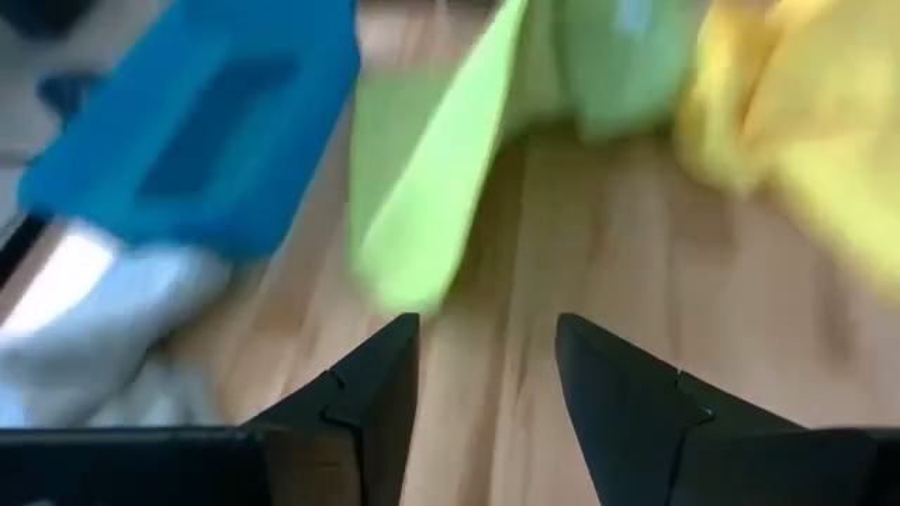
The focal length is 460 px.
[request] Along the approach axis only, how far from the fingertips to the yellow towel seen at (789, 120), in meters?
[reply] 0.197 m forward.
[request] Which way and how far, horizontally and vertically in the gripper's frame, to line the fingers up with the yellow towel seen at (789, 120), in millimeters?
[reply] Go 198 mm right and 40 mm up.
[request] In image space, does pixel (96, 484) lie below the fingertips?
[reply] Yes.
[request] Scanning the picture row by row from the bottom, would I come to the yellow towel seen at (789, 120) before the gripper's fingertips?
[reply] No.
